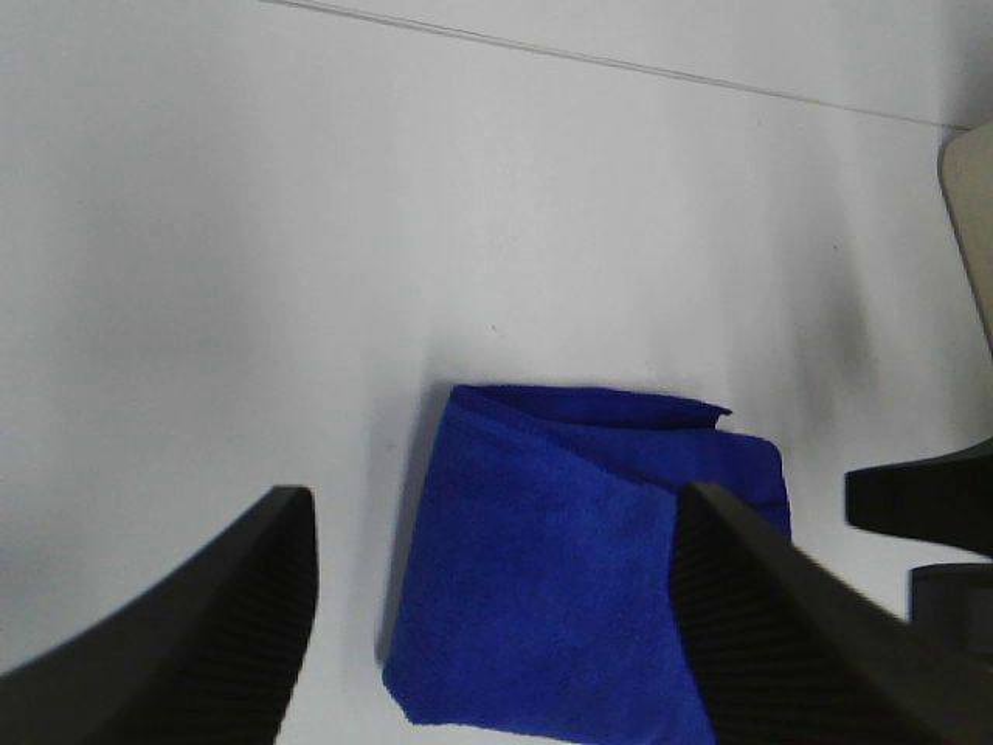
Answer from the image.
- How much should the end effector move right or left, up or down, and forward or back to get to the blue towel @ (536, 629) in mm? Number only. Use signs: + is right and up and forward.
= 16, -108, 102
